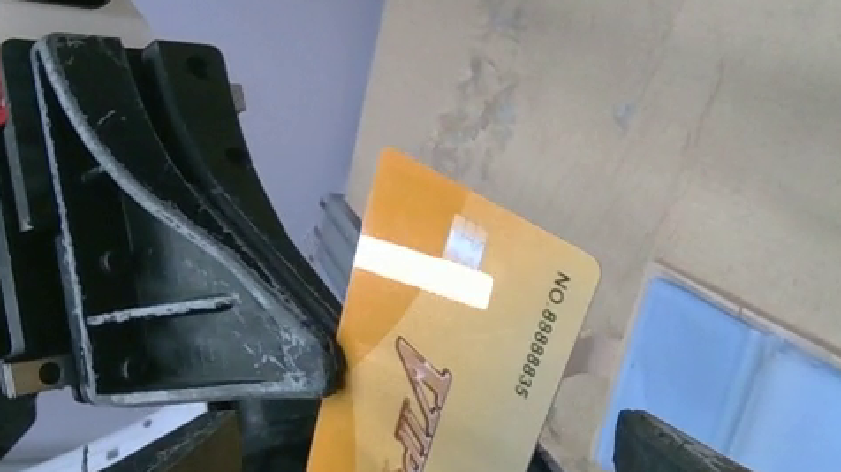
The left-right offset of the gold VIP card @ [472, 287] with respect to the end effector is one centimetre right.
